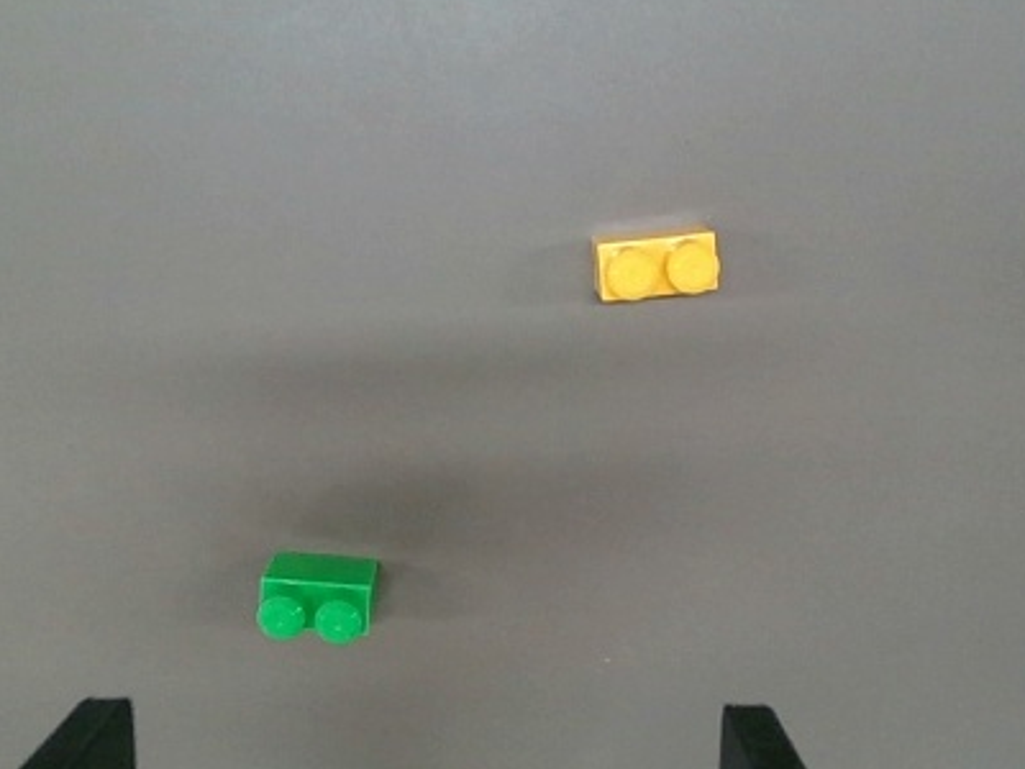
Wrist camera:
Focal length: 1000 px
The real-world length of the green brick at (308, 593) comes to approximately 64 millimeters.
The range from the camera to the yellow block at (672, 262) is 519 millimeters.
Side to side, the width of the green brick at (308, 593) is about 44 millimeters.
